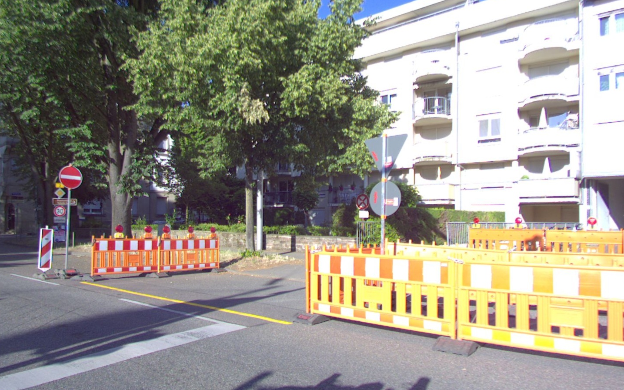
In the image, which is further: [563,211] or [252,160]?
[563,211]

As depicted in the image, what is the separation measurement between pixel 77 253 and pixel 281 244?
1004 cm

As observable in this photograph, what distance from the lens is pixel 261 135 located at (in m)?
13.6

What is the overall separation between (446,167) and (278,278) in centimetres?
1987

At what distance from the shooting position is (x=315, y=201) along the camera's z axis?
30.5 meters

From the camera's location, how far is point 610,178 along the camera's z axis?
22.8m

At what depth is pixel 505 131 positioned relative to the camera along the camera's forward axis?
26.0m

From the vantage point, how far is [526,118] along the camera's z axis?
26174 mm

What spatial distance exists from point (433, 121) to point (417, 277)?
2448 cm

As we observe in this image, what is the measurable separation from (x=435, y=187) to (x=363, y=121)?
1608 centimetres

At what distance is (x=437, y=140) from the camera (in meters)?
29.6

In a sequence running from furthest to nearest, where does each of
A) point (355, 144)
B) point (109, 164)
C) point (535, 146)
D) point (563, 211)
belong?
point (563, 211)
point (535, 146)
point (109, 164)
point (355, 144)

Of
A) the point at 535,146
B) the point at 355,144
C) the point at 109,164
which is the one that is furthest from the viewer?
the point at 535,146

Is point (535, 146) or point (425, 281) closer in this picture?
point (425, 281)

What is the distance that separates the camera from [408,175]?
3030 centimetres

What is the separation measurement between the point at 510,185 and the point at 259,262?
59.7 feet

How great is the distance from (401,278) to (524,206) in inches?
936

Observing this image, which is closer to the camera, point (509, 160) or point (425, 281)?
point (425, 281)

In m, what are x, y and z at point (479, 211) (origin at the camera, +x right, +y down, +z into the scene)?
(9.08, 0.87, 24.45)

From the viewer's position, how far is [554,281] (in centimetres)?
480

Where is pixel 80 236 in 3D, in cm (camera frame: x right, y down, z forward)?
(-1646, 285, 2955)

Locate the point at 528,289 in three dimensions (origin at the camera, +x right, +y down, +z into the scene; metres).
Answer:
(2.38, 1.02, 4.96)

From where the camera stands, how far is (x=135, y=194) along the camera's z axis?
20.0m
